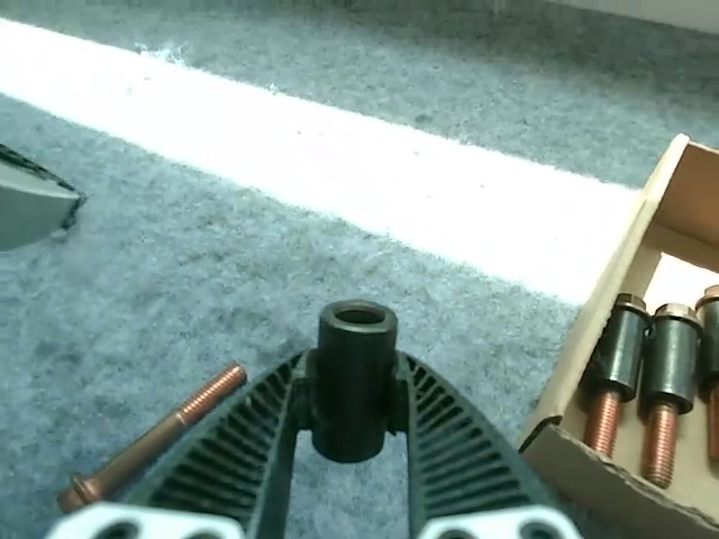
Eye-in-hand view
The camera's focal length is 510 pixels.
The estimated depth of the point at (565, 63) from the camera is 34.5 cm.
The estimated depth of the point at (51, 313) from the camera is 22.7 cm.
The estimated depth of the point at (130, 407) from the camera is 20.2 cm.
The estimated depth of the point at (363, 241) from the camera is 25.2 cm.
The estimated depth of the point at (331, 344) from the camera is 11.6 cm.
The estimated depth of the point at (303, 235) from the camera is 25.4 cm.
